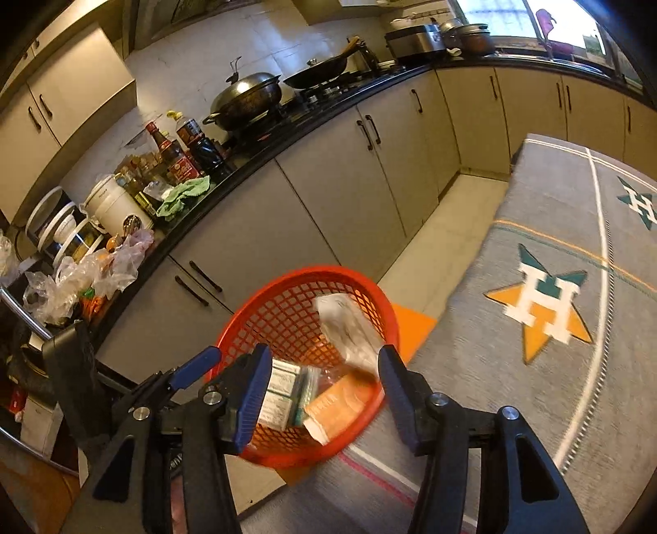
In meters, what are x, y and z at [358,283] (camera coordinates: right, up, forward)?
(0.032, 0.000, 0.232)

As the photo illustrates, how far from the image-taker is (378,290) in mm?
213

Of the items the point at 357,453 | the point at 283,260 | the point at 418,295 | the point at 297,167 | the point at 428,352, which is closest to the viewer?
the point at 357,453

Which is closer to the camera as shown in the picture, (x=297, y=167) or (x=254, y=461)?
(x=254, y=461)

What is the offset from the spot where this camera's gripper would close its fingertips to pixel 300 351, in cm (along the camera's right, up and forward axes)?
(-3.4, -5.8, 21.2)

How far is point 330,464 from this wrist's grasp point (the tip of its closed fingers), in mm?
89

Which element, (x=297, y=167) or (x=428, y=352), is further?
(x=297, y=167)

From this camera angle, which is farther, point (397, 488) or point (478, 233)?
point (478, 233)

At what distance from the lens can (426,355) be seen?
163 millimetres

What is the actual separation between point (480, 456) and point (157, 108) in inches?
51.97

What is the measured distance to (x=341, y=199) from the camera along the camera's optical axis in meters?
0.845

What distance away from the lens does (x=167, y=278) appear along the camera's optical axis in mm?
565

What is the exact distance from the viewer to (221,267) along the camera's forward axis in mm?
655

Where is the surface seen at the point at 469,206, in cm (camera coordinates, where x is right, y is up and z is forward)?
(81.3, 43.0, 119.2)

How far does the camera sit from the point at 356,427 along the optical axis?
14.5 cm

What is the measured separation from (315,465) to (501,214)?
283 mm

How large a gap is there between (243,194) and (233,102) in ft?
1.345

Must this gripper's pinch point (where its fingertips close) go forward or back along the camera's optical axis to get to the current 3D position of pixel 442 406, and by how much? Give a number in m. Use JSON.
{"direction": "back", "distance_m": 0.059}

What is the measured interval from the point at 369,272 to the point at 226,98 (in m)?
0.917

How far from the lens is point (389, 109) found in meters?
0.826

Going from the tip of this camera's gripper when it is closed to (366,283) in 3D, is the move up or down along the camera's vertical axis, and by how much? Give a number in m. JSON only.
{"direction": "up", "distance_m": 0.036}

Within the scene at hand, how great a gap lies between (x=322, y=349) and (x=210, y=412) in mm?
276

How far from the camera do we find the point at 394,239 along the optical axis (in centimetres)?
112.7

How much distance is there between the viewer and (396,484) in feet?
0.378

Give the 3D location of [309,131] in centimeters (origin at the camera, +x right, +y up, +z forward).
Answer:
(-4.5, 46.3, 66.9)

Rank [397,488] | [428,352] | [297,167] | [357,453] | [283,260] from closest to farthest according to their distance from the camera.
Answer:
[397,488]
[357,453]
[428,352]
[297,167]
[283,260]

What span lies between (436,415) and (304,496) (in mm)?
134
